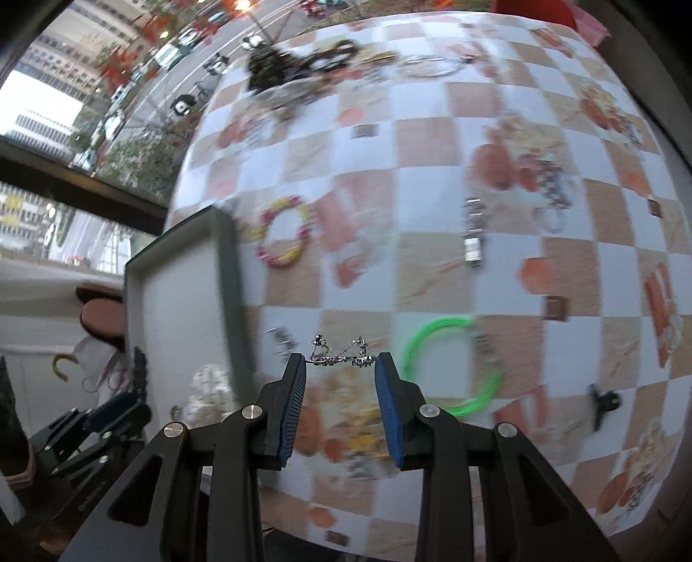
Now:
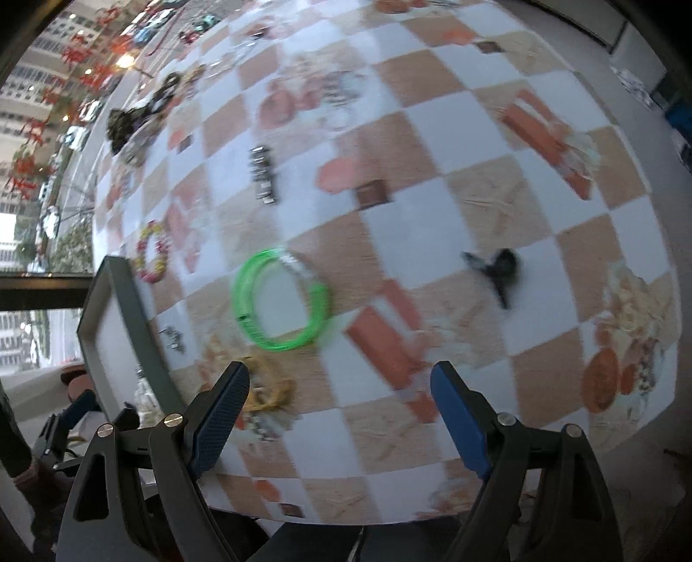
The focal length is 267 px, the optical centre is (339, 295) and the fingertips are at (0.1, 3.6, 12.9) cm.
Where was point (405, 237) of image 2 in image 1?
[564, 356]
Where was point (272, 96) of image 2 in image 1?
[491, 147]
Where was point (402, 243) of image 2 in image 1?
[561, 360]
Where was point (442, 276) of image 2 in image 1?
[572, 395]
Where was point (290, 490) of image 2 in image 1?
[351, 523]
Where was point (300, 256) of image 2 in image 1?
[490, 338]
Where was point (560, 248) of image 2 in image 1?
[635, 397]
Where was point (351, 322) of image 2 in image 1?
[500, 408]
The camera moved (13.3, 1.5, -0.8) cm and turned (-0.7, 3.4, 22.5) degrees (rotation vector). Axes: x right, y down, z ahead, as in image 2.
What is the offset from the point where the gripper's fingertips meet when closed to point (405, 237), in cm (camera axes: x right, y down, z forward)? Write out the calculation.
Same point in image 1: (564, 356)
Lens distortion: too large to triangulate
Depth by eye ≈ 17.3 cm
Right of the camera ≈ 4.5 cm
Down from the camera ≈ -3.9 cm
From the fingertips = (right, down, depth) − fingertips = (4.5, -3.9, 17.3) − (0.1, 3.6, 12.9) = (4.4, -7.5, 4.4) cm
Would the fingertips close on that exact spot? no
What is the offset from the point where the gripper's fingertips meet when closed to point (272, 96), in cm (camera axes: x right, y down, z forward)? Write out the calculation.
Same point in image 1: (491, 147)
Lens distortion: too large to triangulate
Depth by eye ≈ 20.7 cm
Right of the camera ≈ -6.7 cm
Down from the camera ≈ -20.0 cm
From the fingertips = (right, down, depth) − fingertips = (-6.7, -20.0, 20.7) − (0.1, 3.6, 12.9) = (-6.8, -23.6, 7.8) cm
Would the fingertips close on that exact spot? no
